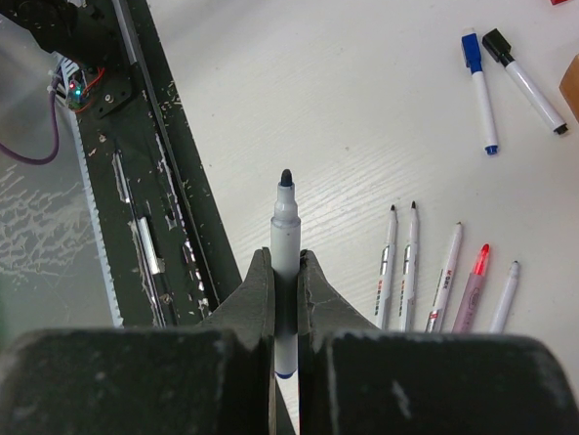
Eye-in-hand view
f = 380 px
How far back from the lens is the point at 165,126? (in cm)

Close to 46.9cm.

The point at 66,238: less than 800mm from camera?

Yes

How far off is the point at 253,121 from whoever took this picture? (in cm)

Looks like 40.9cm.

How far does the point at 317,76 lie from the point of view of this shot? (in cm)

The depth is 38.6cm.

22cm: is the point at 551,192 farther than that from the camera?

Yes

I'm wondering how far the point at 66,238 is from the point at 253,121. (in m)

Straight line: 0.290m.

